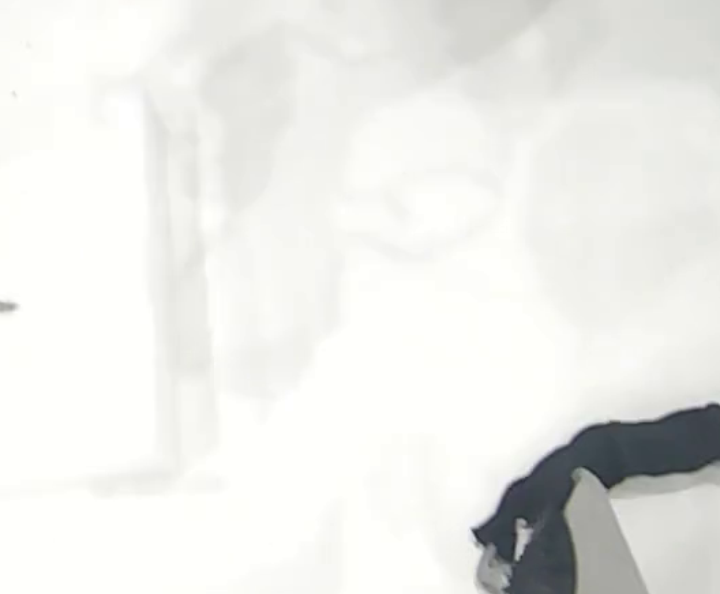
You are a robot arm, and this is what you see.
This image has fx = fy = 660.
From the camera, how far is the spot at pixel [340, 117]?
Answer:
45.4 centimeters
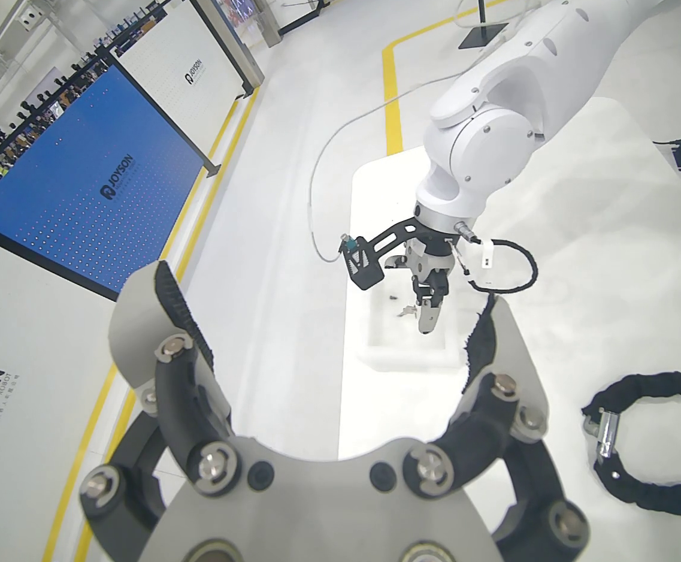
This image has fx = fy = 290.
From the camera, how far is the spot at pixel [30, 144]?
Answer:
137.7 centimeters
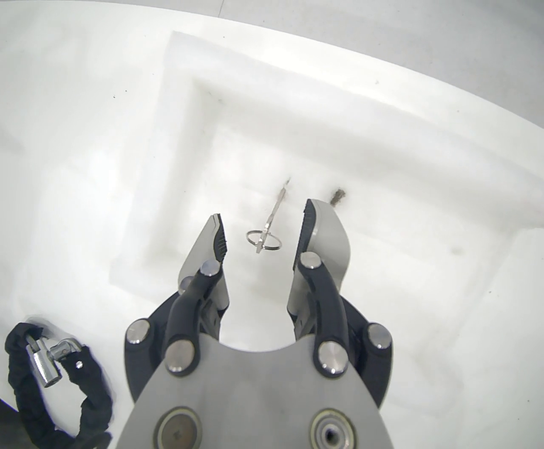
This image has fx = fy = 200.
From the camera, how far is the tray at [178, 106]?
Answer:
11.6 centimeters
